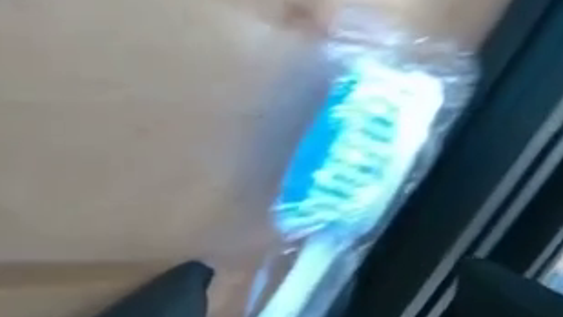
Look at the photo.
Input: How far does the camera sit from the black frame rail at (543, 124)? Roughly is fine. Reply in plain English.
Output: I'd estimate 5 inches.
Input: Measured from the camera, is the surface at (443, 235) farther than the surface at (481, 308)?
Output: Yes
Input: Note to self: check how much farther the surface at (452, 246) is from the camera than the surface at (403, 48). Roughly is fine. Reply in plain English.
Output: That's about 1 inch.
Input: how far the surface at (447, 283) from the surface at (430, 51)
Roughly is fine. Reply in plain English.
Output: About 2 inches apart.
